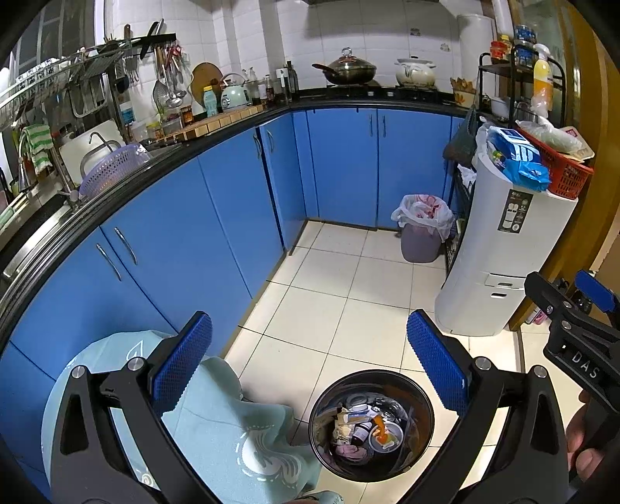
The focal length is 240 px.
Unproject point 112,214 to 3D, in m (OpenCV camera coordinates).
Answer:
(-0.464, -0.082, 0.422)

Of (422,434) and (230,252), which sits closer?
(422,434)

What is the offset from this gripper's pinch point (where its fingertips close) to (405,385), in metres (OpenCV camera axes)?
(0.186, 0.227, 0.250)

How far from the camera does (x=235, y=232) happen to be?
90.8 cm

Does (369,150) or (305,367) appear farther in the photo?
(369,150)

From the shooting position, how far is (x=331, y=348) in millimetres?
915

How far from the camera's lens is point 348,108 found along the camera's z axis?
1.030 meters

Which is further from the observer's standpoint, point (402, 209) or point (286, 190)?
point (286, 190)

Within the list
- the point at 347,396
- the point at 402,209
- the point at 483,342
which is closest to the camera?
the point at 347,396

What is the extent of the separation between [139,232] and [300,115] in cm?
100.7

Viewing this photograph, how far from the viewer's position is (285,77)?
1.260 metres

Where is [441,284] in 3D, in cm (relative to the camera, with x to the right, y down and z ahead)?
(67.9, 17.7, 108.2)

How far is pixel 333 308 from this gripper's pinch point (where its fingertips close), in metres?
0.979

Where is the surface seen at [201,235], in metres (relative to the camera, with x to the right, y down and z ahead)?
(-0.354, -0.046, 0.737)

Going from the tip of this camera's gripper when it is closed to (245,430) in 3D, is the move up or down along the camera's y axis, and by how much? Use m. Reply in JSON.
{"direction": "down", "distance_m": 0.185}

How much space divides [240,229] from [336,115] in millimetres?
742

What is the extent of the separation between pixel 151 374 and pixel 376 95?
1.387 metres

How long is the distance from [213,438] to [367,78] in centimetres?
159.5

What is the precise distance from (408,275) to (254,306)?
2.599ft

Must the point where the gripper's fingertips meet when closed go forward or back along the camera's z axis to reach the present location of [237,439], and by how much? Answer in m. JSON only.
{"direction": "forward", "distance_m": 0.080}

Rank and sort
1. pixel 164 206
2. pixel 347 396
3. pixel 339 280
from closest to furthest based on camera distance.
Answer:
pixel 347 396 → pixel 164 206 → pixel 339 280

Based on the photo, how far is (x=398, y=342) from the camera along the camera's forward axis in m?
0.890

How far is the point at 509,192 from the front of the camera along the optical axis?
43.5 cm

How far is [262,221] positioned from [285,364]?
0.634m

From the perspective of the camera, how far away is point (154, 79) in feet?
2.615

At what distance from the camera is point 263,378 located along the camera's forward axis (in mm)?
834

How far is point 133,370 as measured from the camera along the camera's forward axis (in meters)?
0.060
